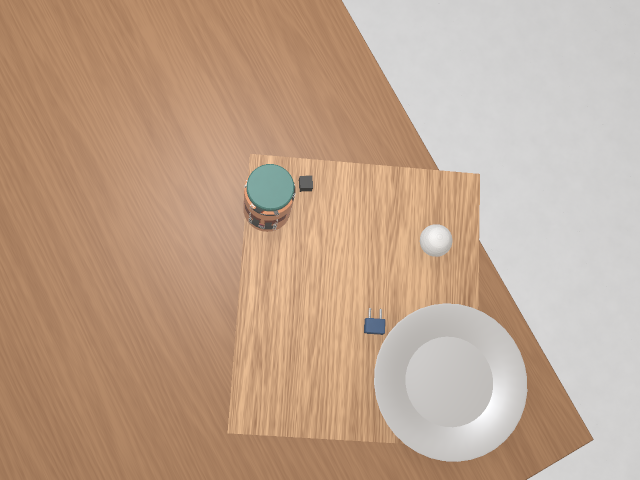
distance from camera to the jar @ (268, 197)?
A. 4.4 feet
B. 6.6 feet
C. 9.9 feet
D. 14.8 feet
A
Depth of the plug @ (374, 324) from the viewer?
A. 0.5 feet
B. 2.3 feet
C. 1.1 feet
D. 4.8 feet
D
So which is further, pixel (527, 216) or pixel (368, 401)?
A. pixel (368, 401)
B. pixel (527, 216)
B
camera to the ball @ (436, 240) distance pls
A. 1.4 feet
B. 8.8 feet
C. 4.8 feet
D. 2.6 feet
C
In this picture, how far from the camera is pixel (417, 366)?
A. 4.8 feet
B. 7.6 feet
A
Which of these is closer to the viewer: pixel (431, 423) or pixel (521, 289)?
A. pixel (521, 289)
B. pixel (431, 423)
B
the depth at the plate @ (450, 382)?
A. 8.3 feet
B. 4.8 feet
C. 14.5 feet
B
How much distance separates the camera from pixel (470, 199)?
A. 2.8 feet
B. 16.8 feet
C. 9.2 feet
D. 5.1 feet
D
